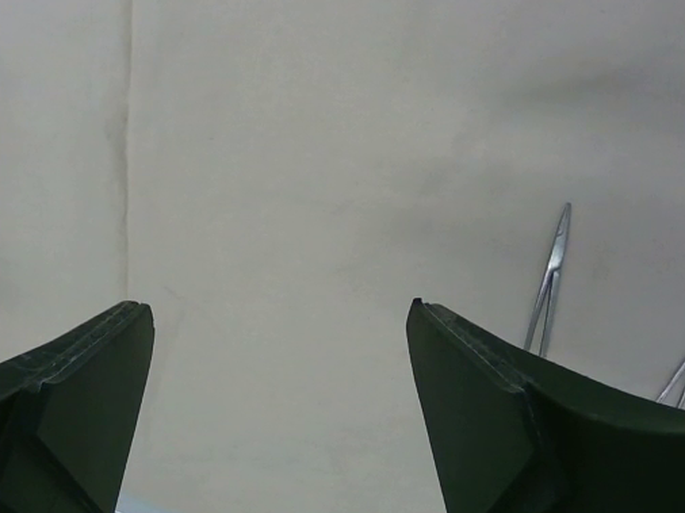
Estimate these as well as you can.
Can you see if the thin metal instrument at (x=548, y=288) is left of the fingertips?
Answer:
nope
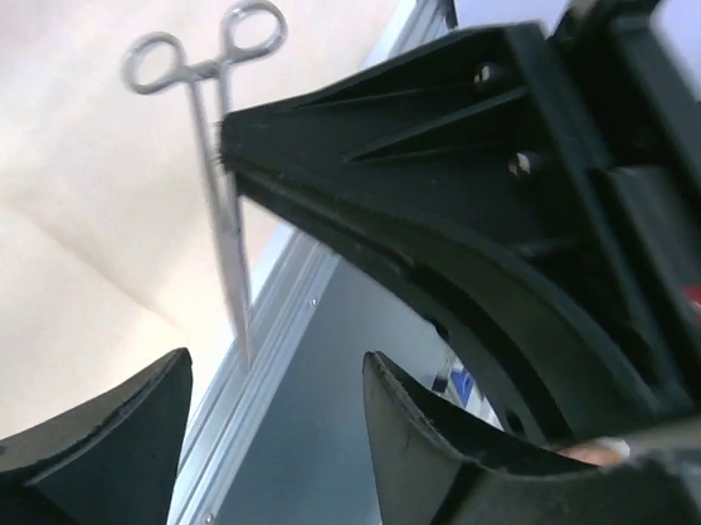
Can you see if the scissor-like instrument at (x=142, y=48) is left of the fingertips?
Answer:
yep
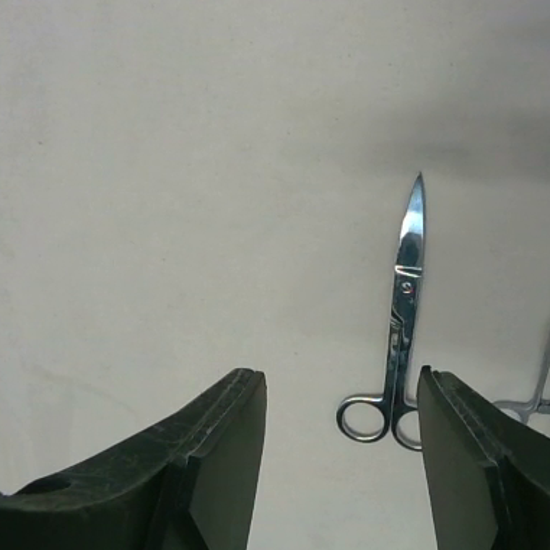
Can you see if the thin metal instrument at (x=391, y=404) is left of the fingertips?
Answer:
nope
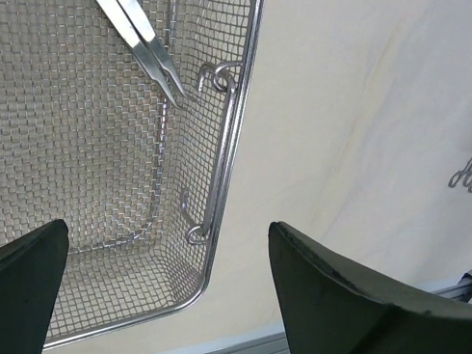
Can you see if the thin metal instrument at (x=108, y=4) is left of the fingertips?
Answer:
yep
